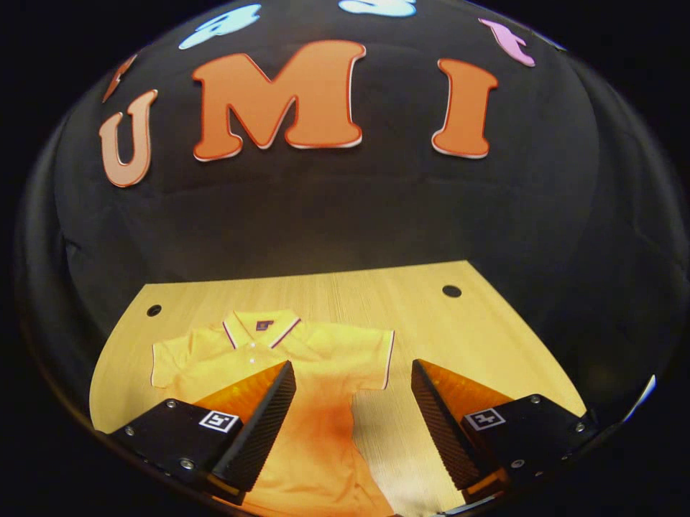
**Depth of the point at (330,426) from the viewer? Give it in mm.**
approximately 253 mm

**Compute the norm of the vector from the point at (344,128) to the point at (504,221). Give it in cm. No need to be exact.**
approximately 53 cm

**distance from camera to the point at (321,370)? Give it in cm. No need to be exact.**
approximately 35 cm

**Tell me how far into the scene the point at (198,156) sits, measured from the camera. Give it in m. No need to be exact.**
approximately 0.37 m

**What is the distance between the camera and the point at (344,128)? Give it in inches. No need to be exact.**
approximately 15 in

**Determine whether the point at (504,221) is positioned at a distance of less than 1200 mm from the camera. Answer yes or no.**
yes

